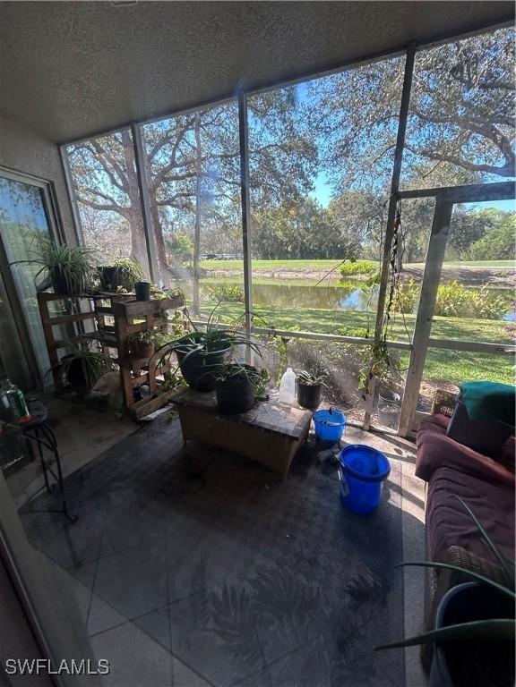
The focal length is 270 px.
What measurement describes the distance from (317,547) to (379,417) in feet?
3.62

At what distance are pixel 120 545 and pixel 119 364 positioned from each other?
48.9 inches

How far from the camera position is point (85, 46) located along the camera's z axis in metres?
1.49

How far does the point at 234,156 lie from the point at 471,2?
1.44 metres

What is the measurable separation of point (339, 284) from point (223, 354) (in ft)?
3.25

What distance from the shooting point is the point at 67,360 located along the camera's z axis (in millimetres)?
2393

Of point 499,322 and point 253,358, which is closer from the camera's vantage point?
point 499,322

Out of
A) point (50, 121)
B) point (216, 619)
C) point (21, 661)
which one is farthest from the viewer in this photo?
point (50, 121)

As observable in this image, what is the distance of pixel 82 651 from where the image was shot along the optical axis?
2.43 ft

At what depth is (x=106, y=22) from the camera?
1349mm

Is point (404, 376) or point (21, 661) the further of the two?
point (404, 376)

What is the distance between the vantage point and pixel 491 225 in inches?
57.7

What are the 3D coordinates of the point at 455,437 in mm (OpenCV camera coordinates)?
(838, 401, 1141)

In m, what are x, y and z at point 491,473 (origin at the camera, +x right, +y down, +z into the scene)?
(0.69, 0.39, 0.80)

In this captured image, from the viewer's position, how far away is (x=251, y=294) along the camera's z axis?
231 centimetres

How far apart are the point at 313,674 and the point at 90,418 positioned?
212cm

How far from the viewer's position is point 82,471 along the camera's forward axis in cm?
167

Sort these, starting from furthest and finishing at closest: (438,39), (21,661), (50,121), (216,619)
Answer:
1. (50,121)
2. (438,39)
3. (216,619)
4. (21,661)

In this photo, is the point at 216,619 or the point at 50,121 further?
the point at 50,121

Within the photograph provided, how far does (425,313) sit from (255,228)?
1.38 m

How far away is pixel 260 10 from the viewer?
1.29m

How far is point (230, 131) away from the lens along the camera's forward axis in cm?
204

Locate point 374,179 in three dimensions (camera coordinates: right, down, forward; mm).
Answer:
(745, -1056, 1727)
